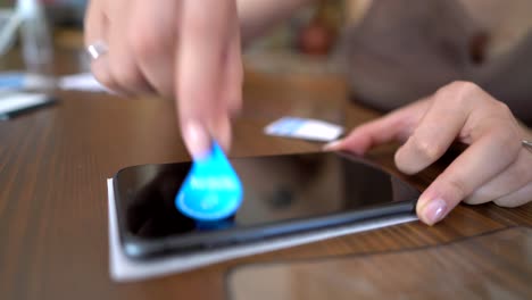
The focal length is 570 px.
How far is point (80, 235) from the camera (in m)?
0.251
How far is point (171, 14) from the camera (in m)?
0.258
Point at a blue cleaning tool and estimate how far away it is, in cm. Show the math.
Position in the image: (210, 189)
Endpoints: (198, 221), (223, 151)
Apparent span = sqrt((223 - 198)^2 + (221 - 151)^2) = 74 px
Actual span ≈ 3.4 cm
Depth = focal length * actual span / apparent span = 570 * 3.4 / 74 = 26.2 cm
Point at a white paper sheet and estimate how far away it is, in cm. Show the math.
Position in the image: (216, 256)
Endpoints: (109, 258), (416, 217)
Apparent span = sqrt((416 - 109)^2 + (258 - 217)^2) = 310 px
Actual span ≈ 12.5 cm
Depth = focal length * actual span / apparent span = 570 * 12.5 / 310 = 23.0 cm
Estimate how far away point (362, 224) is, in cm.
27.1
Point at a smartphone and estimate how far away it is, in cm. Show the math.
Position in the image: (262, 202)
Endpoints: (118, 216), (418, 191)
Apparent span = sqrt((418 - 118)^2 + (216 - 191)^2) = 301 px
Actual span ≈ 14.7 cm
Depth = focal length * actual span / apparent span = 570 * 14.7 / 301 = 27.8 cm
